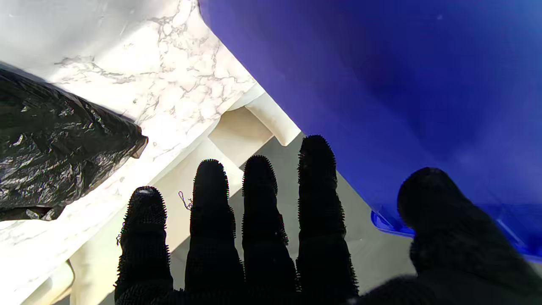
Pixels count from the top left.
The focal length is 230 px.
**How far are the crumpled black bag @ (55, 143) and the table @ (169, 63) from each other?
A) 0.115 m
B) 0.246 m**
A) 0.115 m

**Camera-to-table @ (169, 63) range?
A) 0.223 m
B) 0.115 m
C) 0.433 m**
A) 0.223 m

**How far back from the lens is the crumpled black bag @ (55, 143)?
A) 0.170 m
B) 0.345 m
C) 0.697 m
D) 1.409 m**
A) 0.170 m

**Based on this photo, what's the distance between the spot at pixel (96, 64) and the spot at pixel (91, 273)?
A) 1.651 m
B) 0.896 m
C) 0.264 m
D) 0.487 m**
D) 0.487 m

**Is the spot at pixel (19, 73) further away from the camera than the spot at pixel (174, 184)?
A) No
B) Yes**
A) No

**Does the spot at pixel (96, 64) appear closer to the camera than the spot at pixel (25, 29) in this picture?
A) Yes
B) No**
B) No

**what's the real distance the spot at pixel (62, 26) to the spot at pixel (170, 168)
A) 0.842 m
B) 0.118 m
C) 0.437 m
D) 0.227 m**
C) 0.437 m

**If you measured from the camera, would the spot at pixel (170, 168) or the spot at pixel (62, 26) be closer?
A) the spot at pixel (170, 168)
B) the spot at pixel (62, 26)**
B) the spot at pixel (62, 26)

